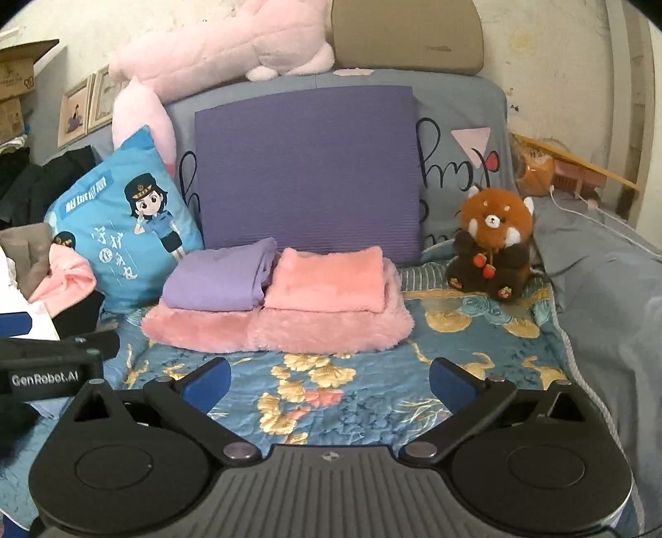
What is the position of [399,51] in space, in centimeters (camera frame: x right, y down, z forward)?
(14.7, -52.5, 51.9)

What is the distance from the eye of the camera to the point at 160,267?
1.947 ft

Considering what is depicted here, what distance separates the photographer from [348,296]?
44.5 cm

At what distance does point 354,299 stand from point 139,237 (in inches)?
19.19

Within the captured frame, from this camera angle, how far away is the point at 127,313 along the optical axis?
0.576m

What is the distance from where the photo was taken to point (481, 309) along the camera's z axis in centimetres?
50.7

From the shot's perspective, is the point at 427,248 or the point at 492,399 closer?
the point at 492,399

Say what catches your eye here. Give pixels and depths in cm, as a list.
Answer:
- folded fluffy pink blanket (277, 326): 43.5 cm

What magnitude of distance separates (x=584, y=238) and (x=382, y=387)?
44.0 cm

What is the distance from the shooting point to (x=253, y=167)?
59.8 centimetres

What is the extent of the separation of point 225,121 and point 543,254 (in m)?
0.701

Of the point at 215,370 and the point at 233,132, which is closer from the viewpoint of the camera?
the point at 215,370

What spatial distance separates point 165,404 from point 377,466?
0.053m

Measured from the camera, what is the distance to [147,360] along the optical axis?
478 mm

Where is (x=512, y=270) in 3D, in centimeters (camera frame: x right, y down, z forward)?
(32.2, -3.2, 48.5)

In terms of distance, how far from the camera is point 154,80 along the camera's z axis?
509 mm

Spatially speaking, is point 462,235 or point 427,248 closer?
point 462,235

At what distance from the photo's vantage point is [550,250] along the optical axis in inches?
17.96
